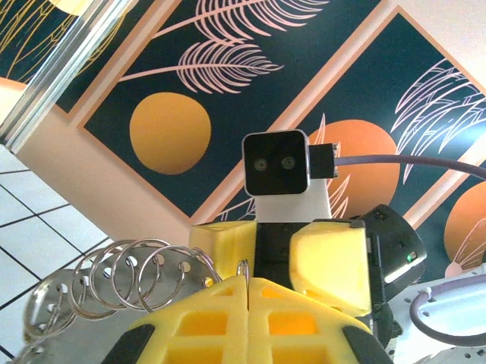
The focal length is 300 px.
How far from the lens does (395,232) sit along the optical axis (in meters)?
0.233

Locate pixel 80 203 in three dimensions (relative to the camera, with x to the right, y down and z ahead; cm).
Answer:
(-36.4, 4.3, 67.4)

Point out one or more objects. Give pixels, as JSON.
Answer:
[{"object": "keyring", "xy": [129, 277]}]

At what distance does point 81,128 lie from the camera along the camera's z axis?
2.142 feet

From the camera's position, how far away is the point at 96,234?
568 millimetres

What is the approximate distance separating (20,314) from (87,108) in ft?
1.459

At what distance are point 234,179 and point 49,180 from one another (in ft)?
1.368

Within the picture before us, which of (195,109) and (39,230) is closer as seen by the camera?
(39,230)

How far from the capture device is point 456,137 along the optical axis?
63.1 centimetres

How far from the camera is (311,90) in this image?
0.627 m

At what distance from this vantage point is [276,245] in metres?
0.185

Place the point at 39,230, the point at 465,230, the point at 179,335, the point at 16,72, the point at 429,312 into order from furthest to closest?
the point at 465,230 > the point at 16,72 > the point at 39,230 > the point at 429,312 > the point at 179,335

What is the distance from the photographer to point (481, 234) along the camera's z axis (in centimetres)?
66.1

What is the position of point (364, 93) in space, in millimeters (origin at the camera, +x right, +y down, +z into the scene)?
(256, -189, 625)

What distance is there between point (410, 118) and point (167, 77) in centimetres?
52.2

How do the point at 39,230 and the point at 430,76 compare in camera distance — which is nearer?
the point at 39,230

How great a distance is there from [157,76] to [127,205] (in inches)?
11.41

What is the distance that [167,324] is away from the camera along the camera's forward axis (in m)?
0.064
